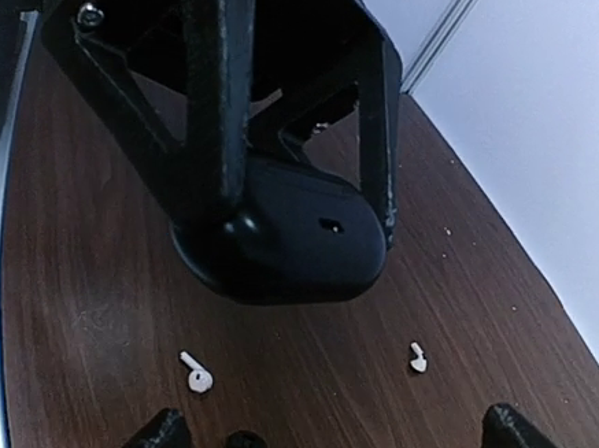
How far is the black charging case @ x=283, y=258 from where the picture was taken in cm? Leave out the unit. 9.4
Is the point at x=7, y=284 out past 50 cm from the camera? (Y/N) N
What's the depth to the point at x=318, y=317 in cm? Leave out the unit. 41.2
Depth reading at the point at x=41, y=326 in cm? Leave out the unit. 28.6
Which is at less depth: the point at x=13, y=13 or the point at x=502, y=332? point at x=13, y=13
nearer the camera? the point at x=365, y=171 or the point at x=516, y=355 point at x=365, y=171
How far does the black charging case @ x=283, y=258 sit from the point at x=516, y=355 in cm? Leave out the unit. 50.5
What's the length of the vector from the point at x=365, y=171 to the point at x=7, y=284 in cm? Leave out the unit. 28.3
